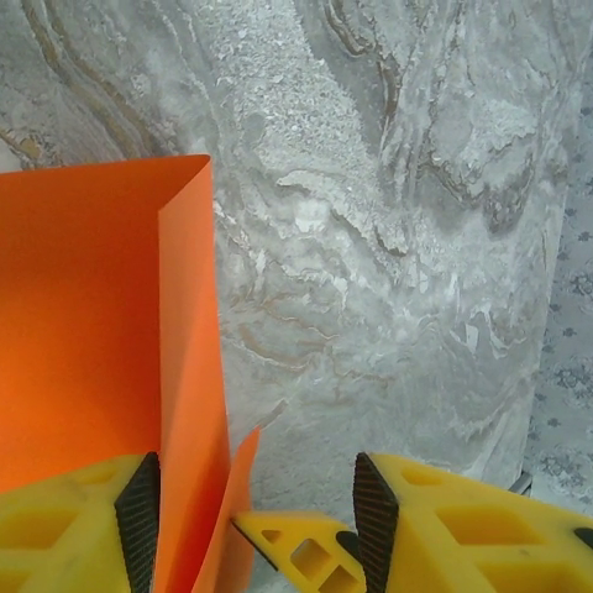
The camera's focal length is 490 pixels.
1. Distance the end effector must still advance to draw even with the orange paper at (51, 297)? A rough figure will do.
Roughly 2 in.
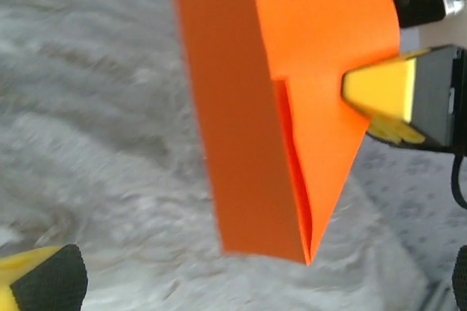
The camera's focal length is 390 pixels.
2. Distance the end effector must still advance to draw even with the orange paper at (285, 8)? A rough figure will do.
Roughly 6 in.
